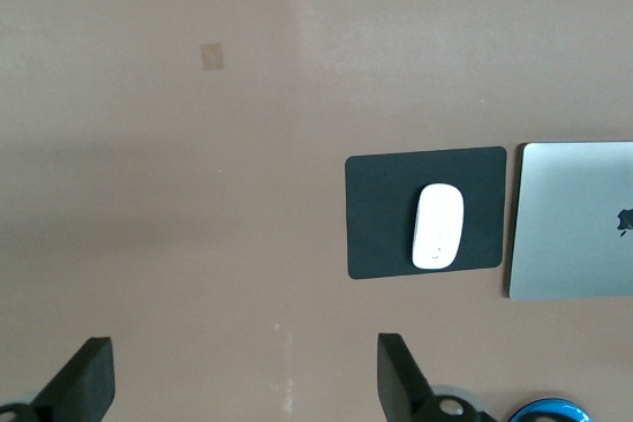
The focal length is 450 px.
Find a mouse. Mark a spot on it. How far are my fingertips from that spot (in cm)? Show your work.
Where the fingertips would meet: at (247, 343), depth ≈ 16.4 cm
Mouse: at (438, 225), depth ≈ 55.7 cm
Ahead = object depth − fingertip depth = 55.7 − 16.4 = 39.3 cm
Right of the fingertips ≈ 21.4 cm
Down from the fingertips ≈ 0.1 cm
Total distance = √(ahead² + right² + down²) = √(39.3² + 21.4² + 0.1²) = 44.7 cm
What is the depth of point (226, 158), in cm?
54.4
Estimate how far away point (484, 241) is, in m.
0.586
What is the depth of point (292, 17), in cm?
51.9
